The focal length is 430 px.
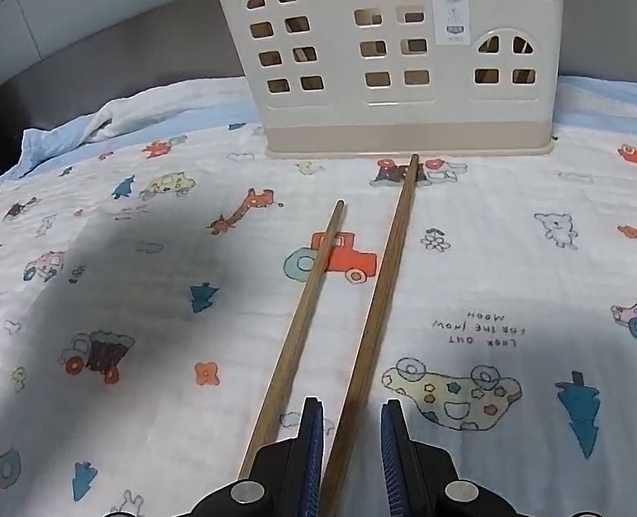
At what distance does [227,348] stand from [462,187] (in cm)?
14.9

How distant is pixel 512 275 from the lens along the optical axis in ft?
0.573

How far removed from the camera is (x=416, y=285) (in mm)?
183

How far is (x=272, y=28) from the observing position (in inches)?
8.64

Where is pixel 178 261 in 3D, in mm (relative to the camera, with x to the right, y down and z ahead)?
(-78, 1, 230)

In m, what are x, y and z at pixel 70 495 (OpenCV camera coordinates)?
(-0.111, 0.099, 0.142)

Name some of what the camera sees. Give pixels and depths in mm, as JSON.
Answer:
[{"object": "longer chopstick", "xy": [383, 292], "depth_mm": 182}, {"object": "shorter chopstick", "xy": [303, 306], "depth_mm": 185}, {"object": "cartoon-print cloth", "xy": [625, 251], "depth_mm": 170}, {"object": "cream utensil holder", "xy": [390, 43], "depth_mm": 209}]

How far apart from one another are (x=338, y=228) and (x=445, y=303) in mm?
73

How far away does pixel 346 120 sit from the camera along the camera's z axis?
252mm

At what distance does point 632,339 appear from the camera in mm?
138

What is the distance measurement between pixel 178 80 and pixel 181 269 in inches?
9.85

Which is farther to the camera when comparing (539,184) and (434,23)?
(539,184)

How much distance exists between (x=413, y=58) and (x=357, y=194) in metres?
0.084

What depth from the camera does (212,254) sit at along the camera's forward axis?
0.227 meters

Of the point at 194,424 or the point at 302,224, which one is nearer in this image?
the point at 194,424

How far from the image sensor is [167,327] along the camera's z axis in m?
0.198

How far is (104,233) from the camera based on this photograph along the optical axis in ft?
0.892

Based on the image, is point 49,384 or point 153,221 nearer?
point 49,384
